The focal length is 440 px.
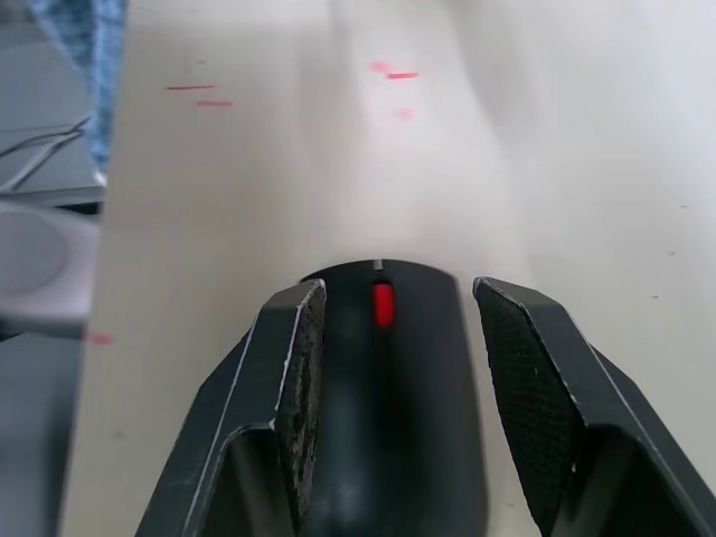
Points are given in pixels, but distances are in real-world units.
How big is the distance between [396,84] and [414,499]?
0.173 m

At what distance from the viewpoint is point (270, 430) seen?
57 mm

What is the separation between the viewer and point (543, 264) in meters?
0.176

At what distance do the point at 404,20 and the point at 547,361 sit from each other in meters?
0.210

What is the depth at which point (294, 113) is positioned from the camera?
199 mm

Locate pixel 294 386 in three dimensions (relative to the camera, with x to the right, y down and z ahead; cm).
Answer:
(-1.0, 1.9, 6.6)

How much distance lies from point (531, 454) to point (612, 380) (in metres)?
0.018

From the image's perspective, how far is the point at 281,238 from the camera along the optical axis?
176 millimetres

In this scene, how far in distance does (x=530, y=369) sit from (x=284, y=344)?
3.9cm

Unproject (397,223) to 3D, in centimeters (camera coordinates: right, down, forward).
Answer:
(1.5, -1.5, 18.1)

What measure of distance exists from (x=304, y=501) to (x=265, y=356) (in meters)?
0.024

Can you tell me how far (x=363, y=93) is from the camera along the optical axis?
0.674 feet

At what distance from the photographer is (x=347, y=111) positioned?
20.1 cm

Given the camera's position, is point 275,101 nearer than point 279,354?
No

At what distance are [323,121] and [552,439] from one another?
167 millimetres

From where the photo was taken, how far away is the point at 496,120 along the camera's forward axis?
203mm

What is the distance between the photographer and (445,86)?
0.209 meters

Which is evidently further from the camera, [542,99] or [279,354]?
[542,99]

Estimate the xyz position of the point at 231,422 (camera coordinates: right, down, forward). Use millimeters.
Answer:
(-17, 21, 58)

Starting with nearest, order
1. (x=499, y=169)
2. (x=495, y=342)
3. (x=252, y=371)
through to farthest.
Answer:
(x=252, y=371) < (x=495, y=342) < (x=499, y=169)

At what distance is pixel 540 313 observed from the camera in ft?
0.237

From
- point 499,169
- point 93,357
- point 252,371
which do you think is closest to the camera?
point 252,371

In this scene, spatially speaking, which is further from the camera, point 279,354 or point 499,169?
point 499,169
